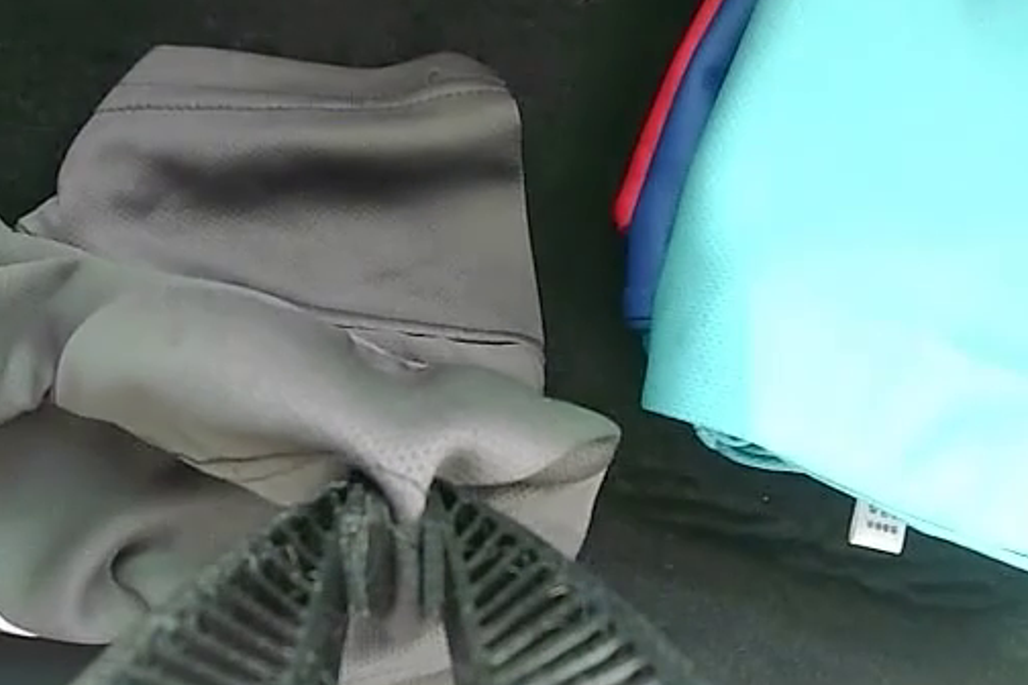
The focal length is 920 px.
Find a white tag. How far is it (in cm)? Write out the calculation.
Location: (878, 531)
Endpoints: (851, 521), (904, 534)
Size in pixels = √((904 - 851)² + (534 - 521)²) = 55 px
Actual size ≈ 1.4 cm
Depth = focal length × actual size / size in pixels = 920 × 1.4 / 55 = 23.4 cm
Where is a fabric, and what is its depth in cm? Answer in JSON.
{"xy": [874, 300], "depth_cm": 20.4}
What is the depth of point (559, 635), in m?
0.10
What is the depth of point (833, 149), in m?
0.21
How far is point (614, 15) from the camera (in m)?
0.25
